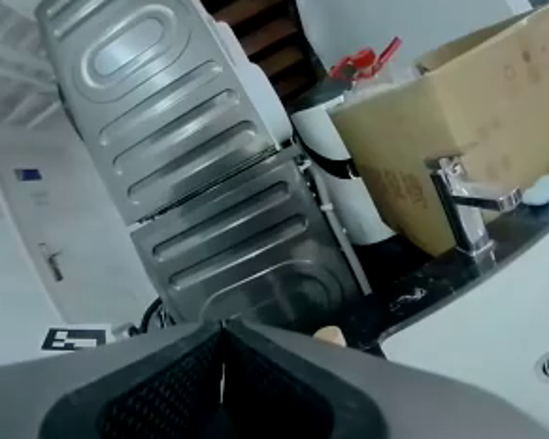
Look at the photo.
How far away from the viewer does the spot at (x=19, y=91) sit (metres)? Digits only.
1.68
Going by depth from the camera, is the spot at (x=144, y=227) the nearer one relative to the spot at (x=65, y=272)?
yes
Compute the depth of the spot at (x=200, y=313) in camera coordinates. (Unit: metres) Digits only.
0.79
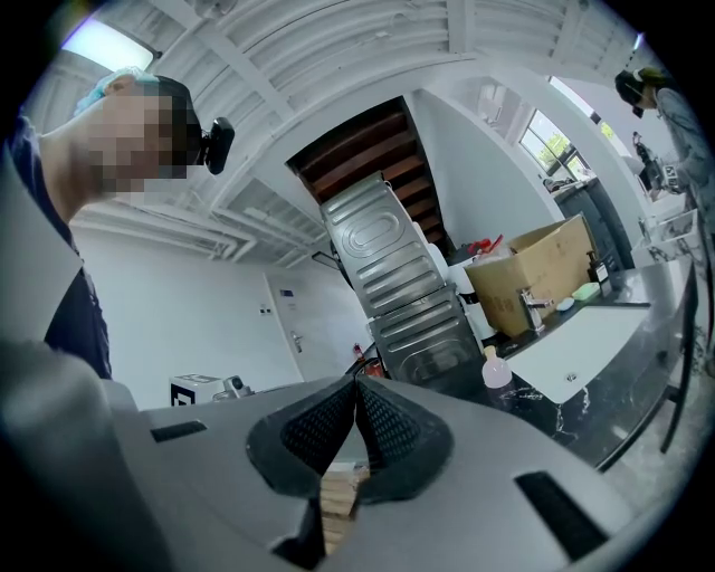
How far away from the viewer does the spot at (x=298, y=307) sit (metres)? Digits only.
2.75
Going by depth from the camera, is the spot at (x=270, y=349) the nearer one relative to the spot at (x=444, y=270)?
no
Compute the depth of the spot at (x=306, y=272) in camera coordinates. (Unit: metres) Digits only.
3.48
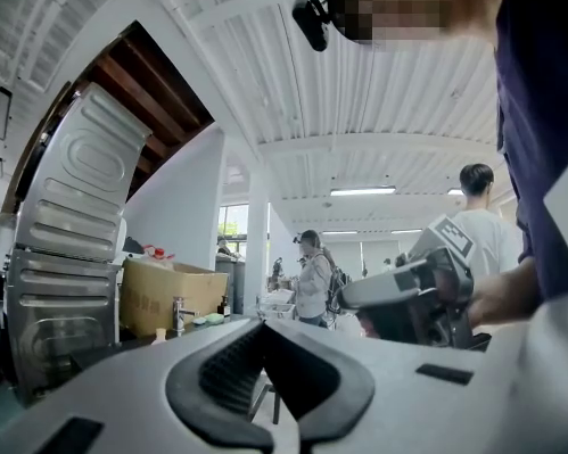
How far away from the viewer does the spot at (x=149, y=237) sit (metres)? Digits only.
1.59
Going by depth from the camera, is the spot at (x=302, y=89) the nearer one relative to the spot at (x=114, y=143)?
no
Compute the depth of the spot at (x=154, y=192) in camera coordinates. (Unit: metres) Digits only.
1.75
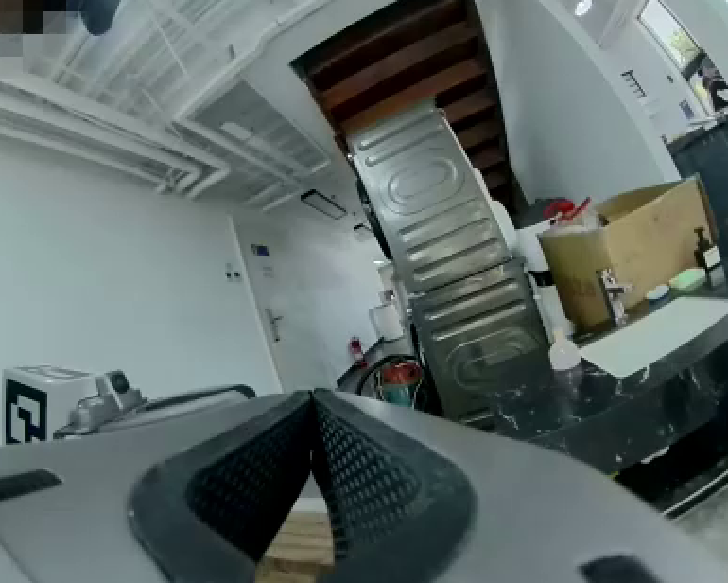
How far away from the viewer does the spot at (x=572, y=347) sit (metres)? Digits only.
0.70
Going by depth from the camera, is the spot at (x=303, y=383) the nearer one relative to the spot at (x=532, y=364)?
no
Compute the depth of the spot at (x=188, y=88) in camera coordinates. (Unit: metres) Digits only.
1.35
